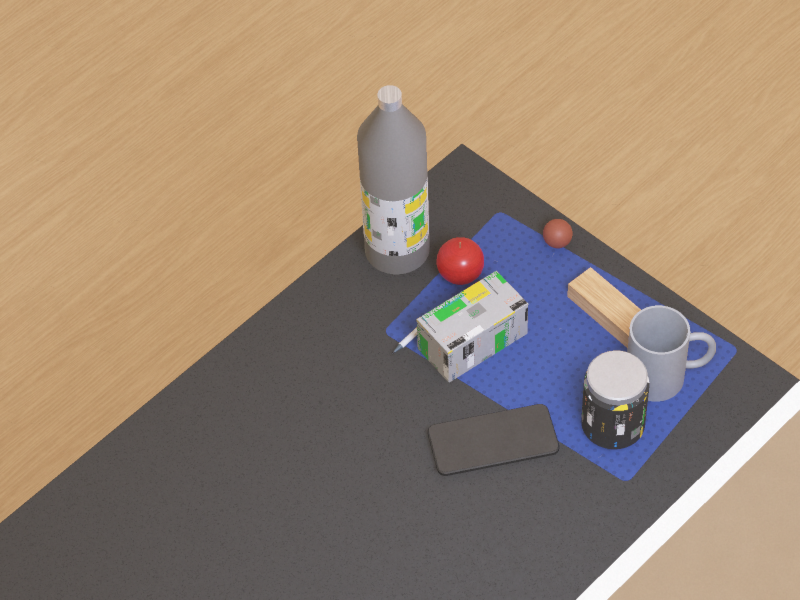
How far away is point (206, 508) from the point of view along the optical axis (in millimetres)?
2730

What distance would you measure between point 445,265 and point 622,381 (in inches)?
12.91

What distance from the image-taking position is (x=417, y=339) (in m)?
2.85

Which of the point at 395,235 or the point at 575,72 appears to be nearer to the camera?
the point at 395,235

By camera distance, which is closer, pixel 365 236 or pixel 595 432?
pixel 595 432

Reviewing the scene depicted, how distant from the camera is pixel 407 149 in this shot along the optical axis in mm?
2752

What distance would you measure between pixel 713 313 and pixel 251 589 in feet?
4.87

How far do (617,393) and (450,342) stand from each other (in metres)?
0.24

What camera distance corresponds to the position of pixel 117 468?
276.9 centimetres

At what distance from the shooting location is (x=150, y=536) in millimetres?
2708

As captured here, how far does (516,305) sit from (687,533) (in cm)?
80.8

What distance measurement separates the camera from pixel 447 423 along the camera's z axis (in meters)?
2.78

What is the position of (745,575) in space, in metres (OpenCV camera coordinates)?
(0.362, 0.288, 2.290)

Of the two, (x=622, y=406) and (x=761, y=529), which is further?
(x=622, y=406)

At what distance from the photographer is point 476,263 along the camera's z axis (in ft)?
9.48

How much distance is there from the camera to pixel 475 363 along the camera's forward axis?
2.84 meters

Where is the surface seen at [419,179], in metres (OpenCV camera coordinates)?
(0.025, -0.155, 2.806)
